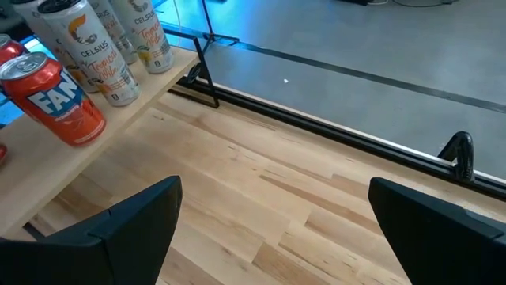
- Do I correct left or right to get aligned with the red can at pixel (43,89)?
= left
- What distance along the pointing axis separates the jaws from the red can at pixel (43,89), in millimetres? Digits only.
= 202
